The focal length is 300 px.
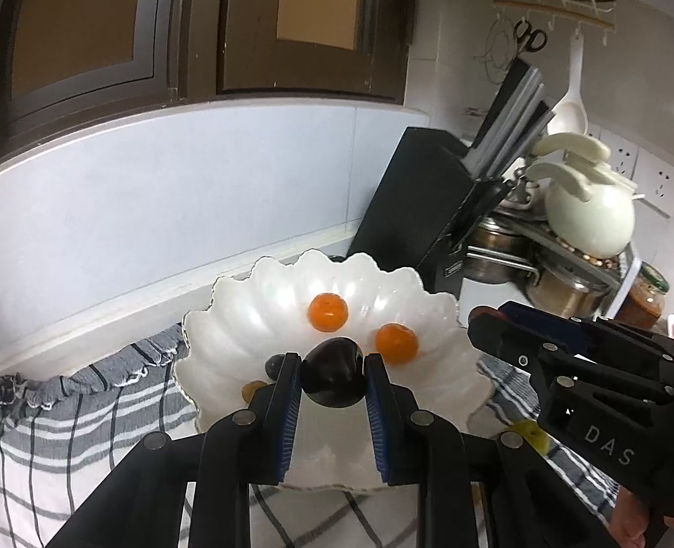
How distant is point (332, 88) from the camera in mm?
405

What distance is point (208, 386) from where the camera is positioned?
0.228 meters

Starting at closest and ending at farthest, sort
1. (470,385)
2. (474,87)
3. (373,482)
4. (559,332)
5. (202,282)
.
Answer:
1. (559,332)
2. (373,482)
3. (470,385)
4. (202,282)
5. (474,87)

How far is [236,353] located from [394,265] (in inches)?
8.88

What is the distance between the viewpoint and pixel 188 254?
32.7cm

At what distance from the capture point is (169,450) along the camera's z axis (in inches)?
2.45

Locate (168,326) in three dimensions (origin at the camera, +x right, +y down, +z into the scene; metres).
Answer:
(-0.207, 0.063, 0.324)

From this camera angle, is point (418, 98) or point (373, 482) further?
point (418, 98)

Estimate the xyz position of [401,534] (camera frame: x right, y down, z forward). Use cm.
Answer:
(5.2, 20.2, 16.4)

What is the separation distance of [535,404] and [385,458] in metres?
0.310

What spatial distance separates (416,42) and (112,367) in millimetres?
697

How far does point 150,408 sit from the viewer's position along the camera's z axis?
0.235 m

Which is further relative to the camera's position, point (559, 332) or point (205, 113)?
point (205, 113)

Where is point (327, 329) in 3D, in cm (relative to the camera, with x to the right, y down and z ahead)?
(-1.1, 6.4, 33.8)

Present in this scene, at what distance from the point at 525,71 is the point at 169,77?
0.422 meters

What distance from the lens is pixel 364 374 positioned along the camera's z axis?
0.369ft

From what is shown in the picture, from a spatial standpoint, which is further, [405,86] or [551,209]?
[405,86]

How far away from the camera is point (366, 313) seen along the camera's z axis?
35.9cm

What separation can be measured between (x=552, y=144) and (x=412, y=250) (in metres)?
0.263

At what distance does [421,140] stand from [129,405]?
1.379ft

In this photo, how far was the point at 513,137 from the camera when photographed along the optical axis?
246 mm

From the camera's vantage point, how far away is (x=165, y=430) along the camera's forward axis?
220 mm

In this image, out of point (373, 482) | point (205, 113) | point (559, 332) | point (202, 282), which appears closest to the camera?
point (559, 332)
